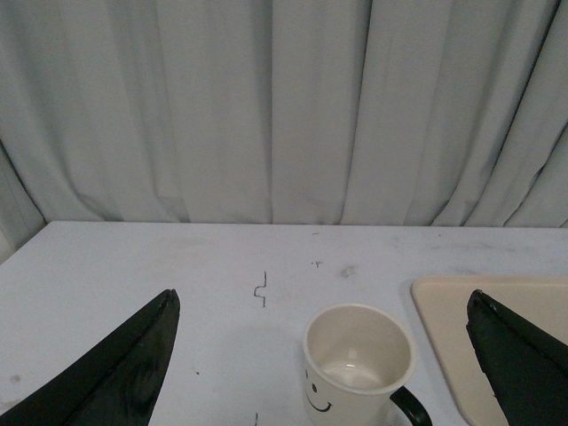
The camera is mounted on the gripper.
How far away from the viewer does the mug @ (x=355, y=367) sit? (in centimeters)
37.7 cm
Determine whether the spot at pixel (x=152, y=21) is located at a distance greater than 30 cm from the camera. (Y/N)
Y
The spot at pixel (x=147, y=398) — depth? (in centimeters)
8.3 cm
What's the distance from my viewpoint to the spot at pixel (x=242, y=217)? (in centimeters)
60.7 cm
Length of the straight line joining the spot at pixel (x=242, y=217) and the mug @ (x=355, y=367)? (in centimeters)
31.6 cm
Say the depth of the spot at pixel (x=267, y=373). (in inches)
14.6 in
